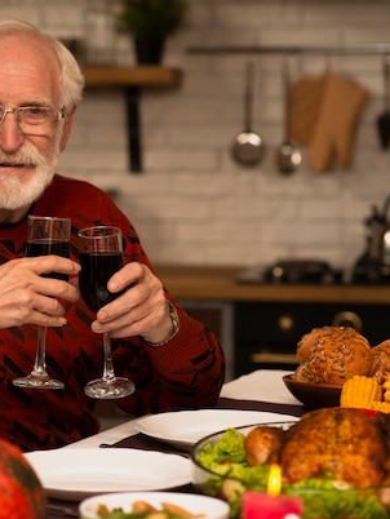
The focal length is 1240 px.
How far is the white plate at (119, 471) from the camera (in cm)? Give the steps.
Edge pixels: (35, 473), (193, 473)
Physical size ~ 22.5 cm
Size in pixels = 193 - 35 = 158 px
Depth = focal length * physical size / size in pixels = 1240 * 22.5 / 158 = 176.6 cm
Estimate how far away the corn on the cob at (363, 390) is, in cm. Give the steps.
Edge pixels: (341, 392), (382, 392)
Physical size ~ 6.9 cm
Size in pixels = 382 - 341 = 41 px
Depth = focal length * physical size / size in pixels = 1240 * 6.9 / 41 = 208.7 cm
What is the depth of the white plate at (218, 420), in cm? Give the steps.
Edge pixels: (138, 430), (299, 418)
Physical size ~ 27.6 cm
Size in pixels = sqrt((299 - 138)**2 + (430 - 418)**2) = 161 px
Depth = focal length * physical size / size in pixels = 1240 * 27.6 / 161 = 212.6 cm
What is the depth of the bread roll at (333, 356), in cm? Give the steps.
Edge pixels: (297, 356), (372, 356)
Physical size ~ 13.6 cm
Size in pixels = 372 - 297 = 75 px
Depth = focal length * physical size / size in pixels = 1240 * 13.6 / 75 = 224.9 cm
